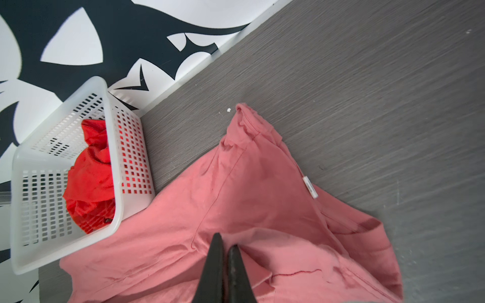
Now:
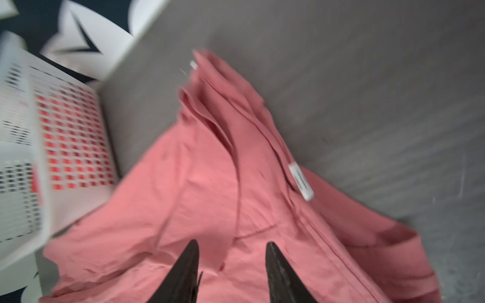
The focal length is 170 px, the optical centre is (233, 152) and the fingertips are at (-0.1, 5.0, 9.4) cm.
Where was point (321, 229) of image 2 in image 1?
[323, 222]
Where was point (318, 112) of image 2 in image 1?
[316, 150]
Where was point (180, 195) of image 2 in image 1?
[214, 203]
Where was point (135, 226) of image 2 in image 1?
[169, 230]
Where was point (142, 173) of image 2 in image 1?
[181, 185]
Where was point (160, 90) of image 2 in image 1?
[198, 124]
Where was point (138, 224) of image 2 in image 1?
[172, 228]
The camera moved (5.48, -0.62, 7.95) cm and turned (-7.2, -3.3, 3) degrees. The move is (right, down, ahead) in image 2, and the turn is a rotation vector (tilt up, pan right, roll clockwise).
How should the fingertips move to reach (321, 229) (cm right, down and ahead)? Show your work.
Match in image 1: (323, 222)
Lens distortion: small
With the camera's turn undone = (323, 222) rotated by (7.2, 3.3, -3) degrees = (335, 195)
Parallax in y = 195 − 229 = -34 px
Pixels from centre = 195 − 152 = 43 px
Depth = (focal length × move down − pixels from centre × move ahead) ÷ parallax = (170 × (-0.62) − 43 × 7.95) ÷ (-34) = (-105.4 − 341.85) ÷ (-34) = -447.25 ÷ (-34) = 13.2 cm
Right of the camera ≈ 6.9 cm
Down from the camera ≈ 5.6 cm
From the fingertips = (right, down, depth) − fingertips = (6.9, 5.6, 13.2) − (-0.1, 5.0, 9.4) = (7.0, 0.6, 3.8) cm
Between the fingers? no
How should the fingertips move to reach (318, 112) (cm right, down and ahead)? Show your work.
Match in image 1: (316, 150)
Lens distortion: small
With the camera's turn undone = (316, 150) rotated by (7.2, 3.3, -3) degrees = (329, 123)
Parallax in x = 329 − 318 = 11 px
Pixels from centre = 329 − 233 = 96 px
Depth = (focal length × move right − pixels from centre × move ahead) ÷ parallax = (170 × 5.48 − 96 × 7.95) ÷ 11 = (931.6 − 763.2) ÷ 11 = 168.4 ÷ 11 = 15.3 cm
Right of the camera ≈ 7.7 cm
Down from the camera ≈ -3.4 cm
From the fingertips = (right, down, depth) − fingertips = (7.7, -3.4, 15.3) − (-0.1, 5.0, 9.4) = (7.8, -8.4, 5.9) cm
Between the fingers? no
